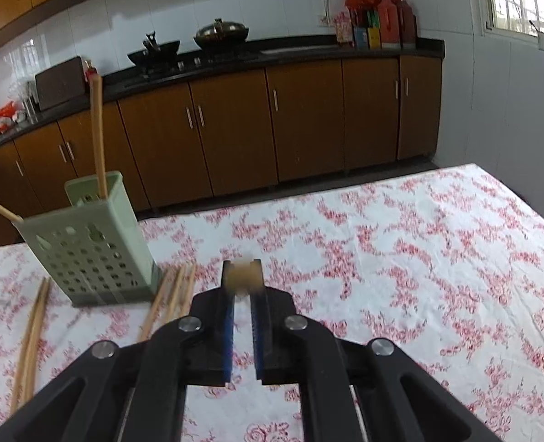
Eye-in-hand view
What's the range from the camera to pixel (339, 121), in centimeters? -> approximately 140.0 cm
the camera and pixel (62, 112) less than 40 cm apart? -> no
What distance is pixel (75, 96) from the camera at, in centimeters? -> approximately 137.4 cm
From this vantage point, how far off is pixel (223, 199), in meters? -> approximately 1.566 m
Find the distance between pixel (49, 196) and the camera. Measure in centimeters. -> approximately 126.6 cm
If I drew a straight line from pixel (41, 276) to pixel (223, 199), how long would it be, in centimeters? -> approximately 127.3 cm
